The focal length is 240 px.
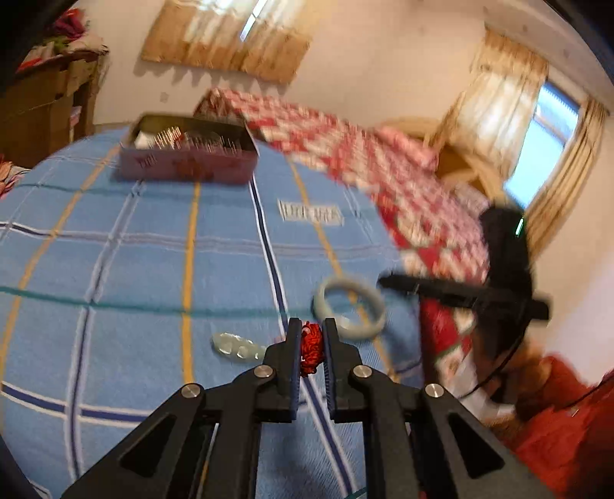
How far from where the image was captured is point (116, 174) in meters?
0.216

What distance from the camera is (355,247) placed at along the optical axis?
0.310 m

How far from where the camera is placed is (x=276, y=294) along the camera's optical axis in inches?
8.25

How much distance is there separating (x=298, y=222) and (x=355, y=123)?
9.137ft

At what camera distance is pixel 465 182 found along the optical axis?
1731 mm

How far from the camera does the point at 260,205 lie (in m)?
0.298

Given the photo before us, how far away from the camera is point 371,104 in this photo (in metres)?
2.254

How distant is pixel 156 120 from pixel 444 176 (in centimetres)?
230.7

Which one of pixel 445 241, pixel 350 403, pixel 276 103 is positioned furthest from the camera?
pixel 276 103

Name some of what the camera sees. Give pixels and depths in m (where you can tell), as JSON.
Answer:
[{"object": "blue plaid towel", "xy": [153, 268], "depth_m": 0.166}, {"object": "red knotted cord", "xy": [311, 349]}, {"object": "daylit window", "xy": [544, 153]}]

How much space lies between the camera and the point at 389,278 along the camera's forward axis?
21.2 centimetres

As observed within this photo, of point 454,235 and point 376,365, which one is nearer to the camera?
point 376,365

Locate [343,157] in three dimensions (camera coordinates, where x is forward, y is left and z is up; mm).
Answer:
(676, -105, 334)

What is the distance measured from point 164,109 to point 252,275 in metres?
2.276

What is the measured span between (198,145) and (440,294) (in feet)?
1.268

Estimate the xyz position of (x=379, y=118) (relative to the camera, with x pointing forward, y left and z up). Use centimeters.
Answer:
(224.2, -79.4, 166.4)

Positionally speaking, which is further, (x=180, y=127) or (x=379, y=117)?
(x=379, y=117)

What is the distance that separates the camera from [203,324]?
0.157 meters
